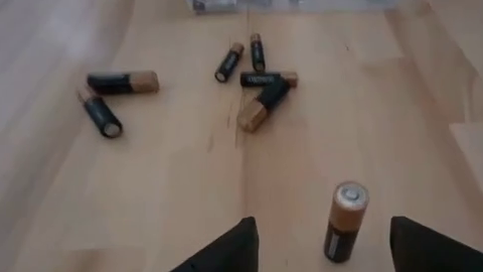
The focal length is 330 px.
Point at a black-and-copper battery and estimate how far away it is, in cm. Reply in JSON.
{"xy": [349, 205], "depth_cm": 12.5}
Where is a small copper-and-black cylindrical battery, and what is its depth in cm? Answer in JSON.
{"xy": [230, 61], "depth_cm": 25.5}
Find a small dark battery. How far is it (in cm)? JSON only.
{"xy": [258, 53], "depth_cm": 25.9}
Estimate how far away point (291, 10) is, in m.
0.325
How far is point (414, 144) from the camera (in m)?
0.210
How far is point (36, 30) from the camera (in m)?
0.302
